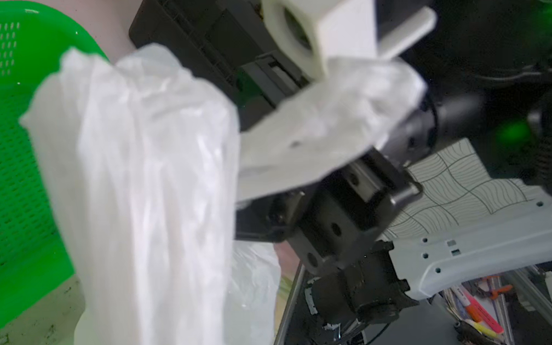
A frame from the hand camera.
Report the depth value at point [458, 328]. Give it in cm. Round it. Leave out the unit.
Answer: 89
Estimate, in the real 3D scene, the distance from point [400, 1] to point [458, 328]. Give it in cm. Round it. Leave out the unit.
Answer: 90
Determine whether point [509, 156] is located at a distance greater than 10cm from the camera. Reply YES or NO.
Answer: YES
